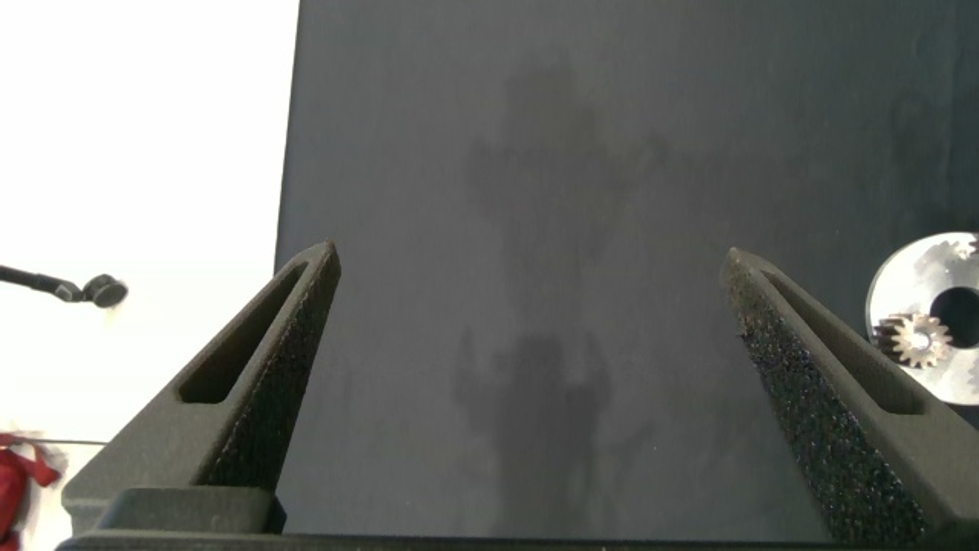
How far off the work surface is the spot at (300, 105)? It's 0 cm up.
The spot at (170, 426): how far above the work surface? It's 39 cm up.
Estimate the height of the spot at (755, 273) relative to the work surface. Its height is 34 cm.
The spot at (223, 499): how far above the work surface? Its height is 39 cm.
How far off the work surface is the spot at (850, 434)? It's 37 cm up.
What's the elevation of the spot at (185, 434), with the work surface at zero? Its height is 39 cm.
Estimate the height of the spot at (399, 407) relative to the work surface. Its height is 0 cm.
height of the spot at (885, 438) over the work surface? Its height is 37 cm.
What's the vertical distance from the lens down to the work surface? It's 45 cm up.
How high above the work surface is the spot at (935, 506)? It's 38 cm up.
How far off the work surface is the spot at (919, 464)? It's 38 cm up.
